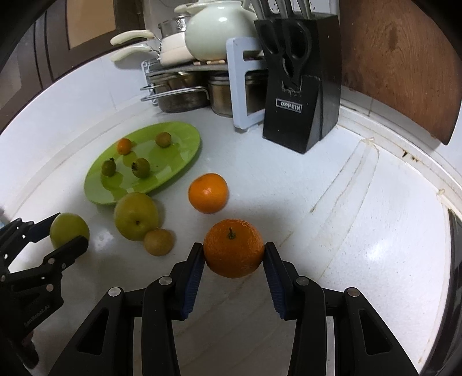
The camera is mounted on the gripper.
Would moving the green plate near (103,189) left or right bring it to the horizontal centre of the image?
right
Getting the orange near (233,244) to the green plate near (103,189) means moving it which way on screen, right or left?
left
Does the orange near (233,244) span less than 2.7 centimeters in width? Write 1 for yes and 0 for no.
0
